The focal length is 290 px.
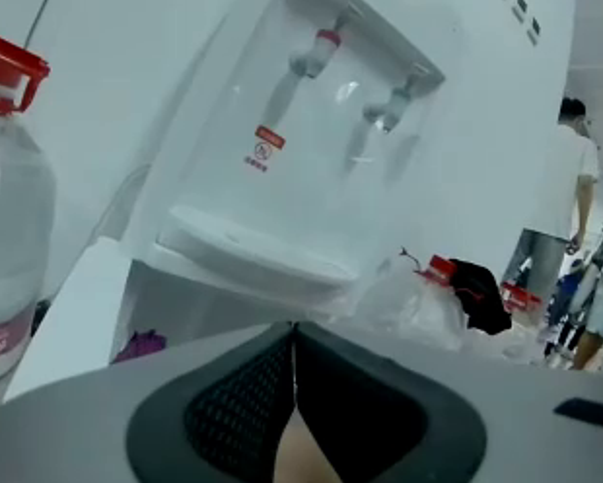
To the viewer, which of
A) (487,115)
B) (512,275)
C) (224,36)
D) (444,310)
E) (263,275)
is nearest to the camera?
(224,36)

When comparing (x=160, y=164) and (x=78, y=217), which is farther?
(x=78, y=217)

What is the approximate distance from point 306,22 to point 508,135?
3.025ft

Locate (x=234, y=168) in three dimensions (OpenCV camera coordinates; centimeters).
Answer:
(-6.8, -7.3, 28.5)

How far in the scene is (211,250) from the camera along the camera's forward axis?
0.26m

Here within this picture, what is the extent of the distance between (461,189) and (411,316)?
0.45 m

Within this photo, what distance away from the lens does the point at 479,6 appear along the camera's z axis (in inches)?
24.57

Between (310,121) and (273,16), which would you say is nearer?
(273,16)

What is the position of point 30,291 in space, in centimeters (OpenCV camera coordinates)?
(-32.5, 7.6, 28.3)

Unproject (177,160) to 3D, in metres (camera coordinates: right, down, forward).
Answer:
(-0.109, -0.068, 0.238)

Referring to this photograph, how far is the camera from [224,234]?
268 millimetres

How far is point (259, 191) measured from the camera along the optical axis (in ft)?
1.00

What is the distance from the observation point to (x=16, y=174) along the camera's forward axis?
8.26 inches

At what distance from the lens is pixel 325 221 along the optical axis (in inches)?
13.80

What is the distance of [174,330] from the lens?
388 mm

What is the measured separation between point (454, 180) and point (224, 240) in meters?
0.74

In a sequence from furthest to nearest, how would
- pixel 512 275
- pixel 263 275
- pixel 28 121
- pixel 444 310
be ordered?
pixel 512 275 > pixel 444 310 > pixel 28 121 > pixel 263 275

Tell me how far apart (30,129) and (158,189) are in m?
0.36

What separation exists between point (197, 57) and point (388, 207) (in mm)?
395

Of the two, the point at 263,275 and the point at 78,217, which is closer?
the point at 263,275

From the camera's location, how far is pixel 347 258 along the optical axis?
37.4 centimetres

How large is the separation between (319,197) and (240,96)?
14.5 cm

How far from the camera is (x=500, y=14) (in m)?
0.67
